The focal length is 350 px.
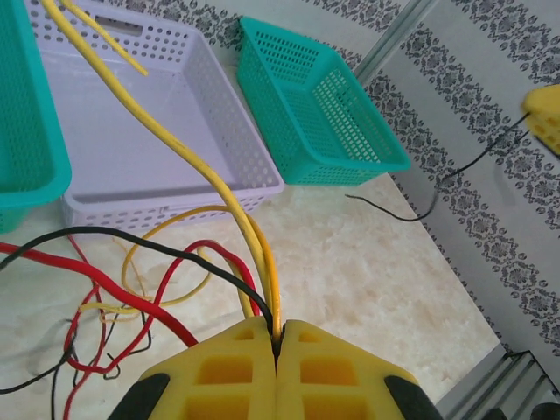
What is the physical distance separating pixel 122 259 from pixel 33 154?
133mm

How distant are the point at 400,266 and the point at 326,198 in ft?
0.596

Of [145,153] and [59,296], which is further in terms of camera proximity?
[145,153]

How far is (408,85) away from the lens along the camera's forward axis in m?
0.824

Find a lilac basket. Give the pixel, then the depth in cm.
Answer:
(232, 114), 51.1 cm

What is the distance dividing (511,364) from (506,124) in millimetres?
462

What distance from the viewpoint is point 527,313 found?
67.6 centimetres

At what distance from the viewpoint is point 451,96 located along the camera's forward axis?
2.460 feet

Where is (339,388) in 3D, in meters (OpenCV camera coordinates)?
(0.011, 0.031, 0.060)

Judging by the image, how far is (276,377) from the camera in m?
0.063

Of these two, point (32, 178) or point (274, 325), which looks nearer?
point (274, 325)

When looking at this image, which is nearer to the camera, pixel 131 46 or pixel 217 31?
pixel 131 46

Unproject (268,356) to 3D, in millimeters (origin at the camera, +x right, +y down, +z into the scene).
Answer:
(-1, 30, 71)

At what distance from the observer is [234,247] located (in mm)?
462

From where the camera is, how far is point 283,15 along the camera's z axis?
2.189 ft

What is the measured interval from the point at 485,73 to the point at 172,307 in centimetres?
73.8

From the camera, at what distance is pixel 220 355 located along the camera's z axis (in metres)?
0.072

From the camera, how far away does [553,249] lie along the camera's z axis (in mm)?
636
